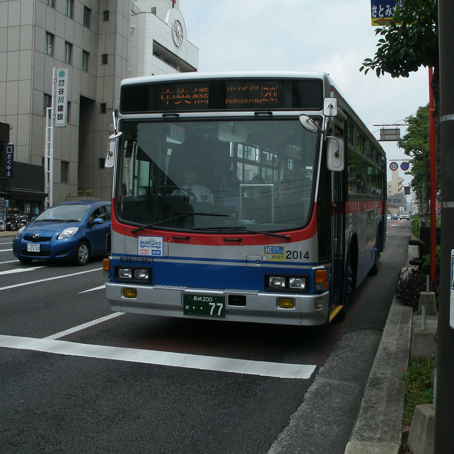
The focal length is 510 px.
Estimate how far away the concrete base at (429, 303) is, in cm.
660.9
